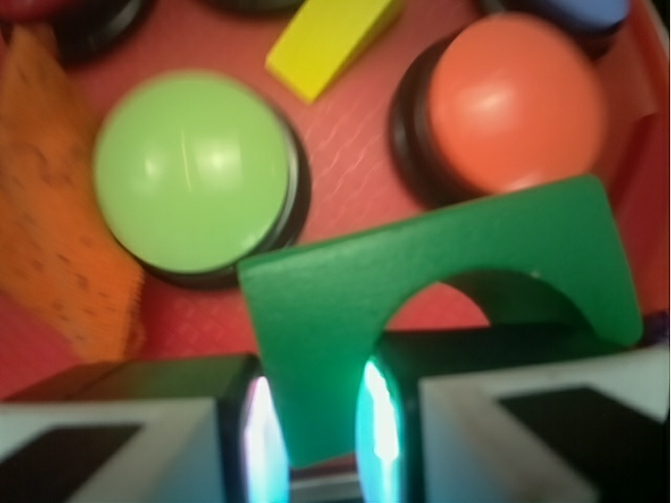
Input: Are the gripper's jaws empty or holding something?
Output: The jaws seem to be holding the green arched block.
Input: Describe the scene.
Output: A gripper is at a green block with an arched cutout, above a red textured surface. Around it are round domed buttons with dark bases, a small yellow block and a piece of orange material.
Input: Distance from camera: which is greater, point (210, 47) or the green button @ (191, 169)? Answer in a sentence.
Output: It would be point (210, 47).
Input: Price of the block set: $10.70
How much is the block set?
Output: $10.70
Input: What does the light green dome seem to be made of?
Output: It seems to be made of shiny plastic.
